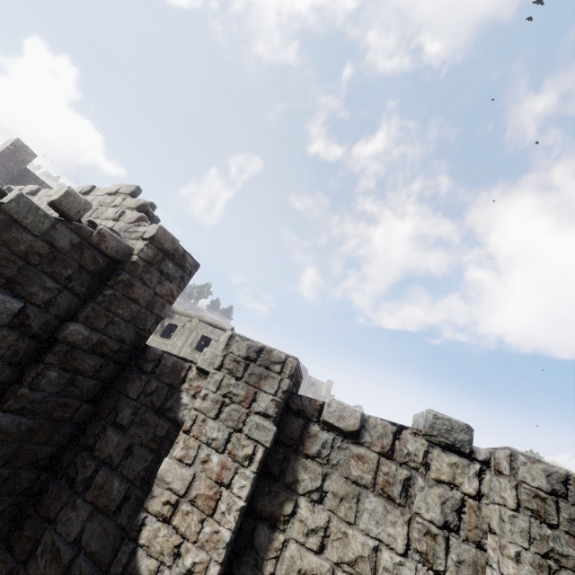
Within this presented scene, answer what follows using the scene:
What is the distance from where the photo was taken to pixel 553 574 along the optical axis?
10.3ft

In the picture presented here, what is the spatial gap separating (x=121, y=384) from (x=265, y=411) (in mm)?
2820

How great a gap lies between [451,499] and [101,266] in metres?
6.42

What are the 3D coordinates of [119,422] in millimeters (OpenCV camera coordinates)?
(-2828, 2282, 4852)

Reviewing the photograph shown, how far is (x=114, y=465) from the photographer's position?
4.52 m

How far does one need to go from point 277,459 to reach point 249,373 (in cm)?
132

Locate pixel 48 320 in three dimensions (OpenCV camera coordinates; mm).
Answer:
(-3738, 512, 4488)

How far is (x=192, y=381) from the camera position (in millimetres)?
5062

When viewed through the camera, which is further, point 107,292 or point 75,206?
point 107,292

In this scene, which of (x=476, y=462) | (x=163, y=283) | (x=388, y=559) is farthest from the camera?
(x=163, y=283)

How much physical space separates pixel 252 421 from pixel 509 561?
11.0ft

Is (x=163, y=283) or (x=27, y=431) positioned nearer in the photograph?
(x=27, y=431)

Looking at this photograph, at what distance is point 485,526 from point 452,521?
395 mm

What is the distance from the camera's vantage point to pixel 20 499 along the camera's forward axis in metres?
4.30

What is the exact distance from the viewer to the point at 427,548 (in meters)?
3.63

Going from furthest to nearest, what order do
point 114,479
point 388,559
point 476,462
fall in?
point 114,479 → point 476,462 → point 388,559

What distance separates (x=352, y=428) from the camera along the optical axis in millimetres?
4348

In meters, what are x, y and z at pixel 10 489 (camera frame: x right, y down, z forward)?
(-4.03, 2.94, 4.18)

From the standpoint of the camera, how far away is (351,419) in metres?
4.40

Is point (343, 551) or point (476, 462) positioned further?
point (476, 462)

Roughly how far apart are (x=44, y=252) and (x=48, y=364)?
1681 mm

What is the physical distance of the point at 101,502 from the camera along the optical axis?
4.29m

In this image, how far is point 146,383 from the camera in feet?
16.9
